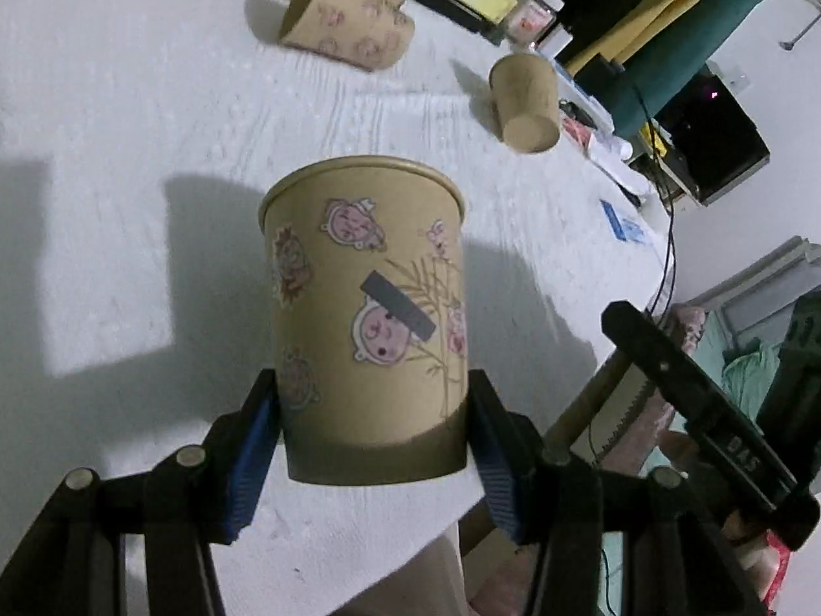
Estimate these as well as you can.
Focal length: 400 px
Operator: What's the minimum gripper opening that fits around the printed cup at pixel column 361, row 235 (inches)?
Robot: I'd estimate 2.1 in.
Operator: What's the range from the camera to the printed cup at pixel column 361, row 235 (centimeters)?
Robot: 10.6 cm or so.
